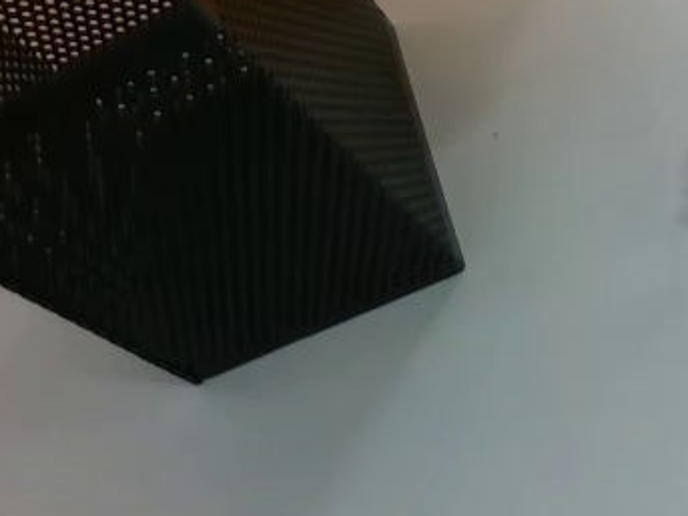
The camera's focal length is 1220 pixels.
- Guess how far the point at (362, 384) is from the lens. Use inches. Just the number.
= 10.3
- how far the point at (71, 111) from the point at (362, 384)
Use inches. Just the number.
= 4.0
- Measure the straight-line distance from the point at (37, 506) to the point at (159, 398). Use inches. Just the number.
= 1.6
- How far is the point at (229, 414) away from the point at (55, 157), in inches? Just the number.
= 3.8
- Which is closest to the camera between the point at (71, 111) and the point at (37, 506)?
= point at (71, 111)
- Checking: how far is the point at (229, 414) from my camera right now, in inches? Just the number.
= 10.8
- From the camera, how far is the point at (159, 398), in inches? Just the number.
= 11.2
